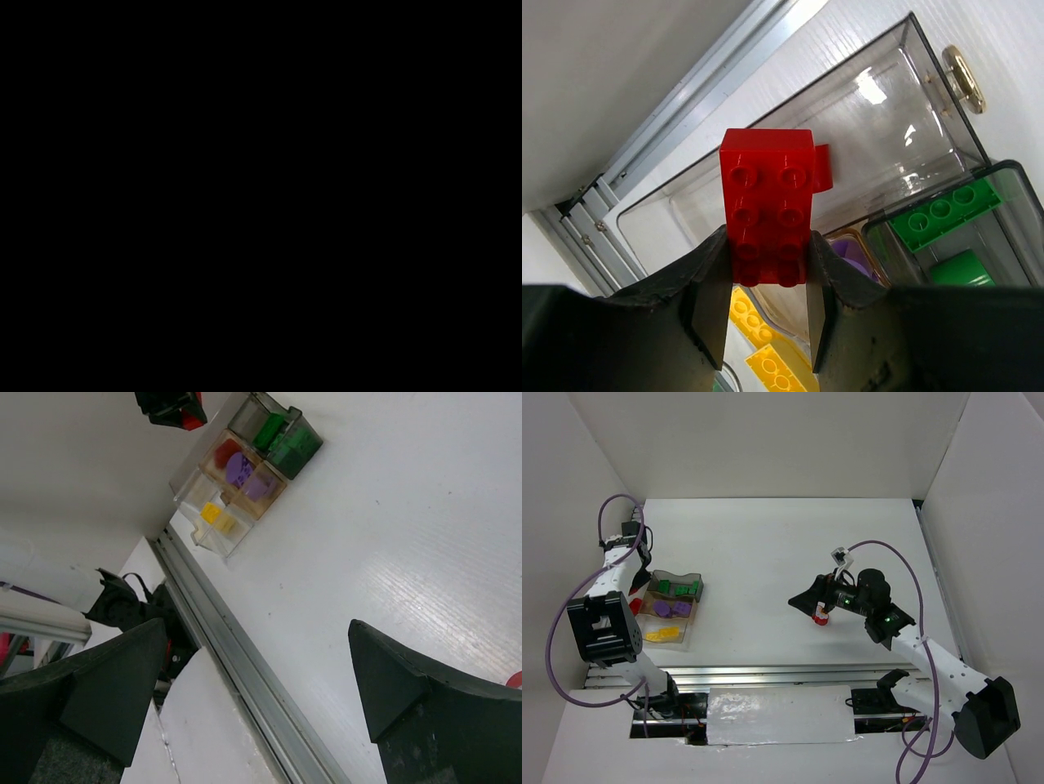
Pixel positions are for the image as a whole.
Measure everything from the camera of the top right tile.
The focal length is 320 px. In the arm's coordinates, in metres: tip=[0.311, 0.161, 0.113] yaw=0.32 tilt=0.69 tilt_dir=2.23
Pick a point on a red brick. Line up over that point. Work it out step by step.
Red brick: pixel (766, 196)
Spot straight below the gripper: (769, 234)
Gap right in the image ≈ 0.007 m
Gap up in the image ≈ 0.025 m
Image right, in the arm's axes = (cos(yaw), sin(yaw)) = (cos(0.32), sin(0.32)) = (0.949, 0.315)
Image up, in the arm's axes = (-sin(yaw), cos(yaw)) = (-0.315, 0.949)
Move = gap right × image right + gap up × image up = 0.007 × (0.949, 0.315) + 0.025 × (-0.315, 0.949) = (-0.001, 0.026) m
New position = tip + move = (0.311, 0.161) + (-0.001, 0.026) = (0.310, 0.187) m
Length of the move = √((-0.001)² + 0.026²) = 0.026 m
Lined up already (within 0.02 m)? 0.026 ≥ 0.02, so no
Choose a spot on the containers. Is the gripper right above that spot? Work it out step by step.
Containers: pixel (913, 98)
Spot straight below the gripper: (769, 234)
Gap right in the image ≈ 0.066 m
Gap up in the image ≈ 0.067 m
Image right, in the arm's axes = (cos(yaw), sin(yaw)) = (cos(0.32), sin(0.32)) = (0.949, 0.315)
Image up, in the arm's axes = (-sin(yaw), cos(yaw)) = (-0.315, 0.949)
Move = gap right × image right + gap up × image up = 0.066 × (0.949, 0.315) + 0.067 × (-0.315, 0.949) = (0.042, 0.084) m
New position = tip + move = (0.311, 0.161) + (0.042, 0.084) = (0.353, 0.245) m
Length of the move = √(0.042² + 0.084²) = 0.094 m
Lined up (within 0.02 m)? 0.094 ≥ 0.02, so no
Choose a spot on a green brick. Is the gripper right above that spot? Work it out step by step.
Green brick: pixel (942, 214)
Spot straight below the gripper: (769, 234)
Gap right in the image ≈ 0.090 m
Gap up in the image ≈ -0.007 m (as if seen from straight overhead; perspective puts the point's pixel above the landing spot)
Image right, in the arm's axes = (cos(yaw), sin(yaw)) = (cos(0.32), sin(0.32)) = (0.949, 0.315)
Image up, in the arm's axes = (-sin(yaw), cos(yaw)) = (-0.315, 0.949)
Move = gap right × image right + gap up × image up = 0.090 × (0.949, 0.315) + (-0.007) × (-0.315, 0.949) = (0.088, 0.022) m
New position = tip + move = (0.311, 0.161) + (0.088, 0.022) = (0.399, 0.183) m
Length of the move = √(0.088² + 0.022²) = 0.091 m
Lined up (within 0.02 m)? 0.091 ≥ 0.02, so no
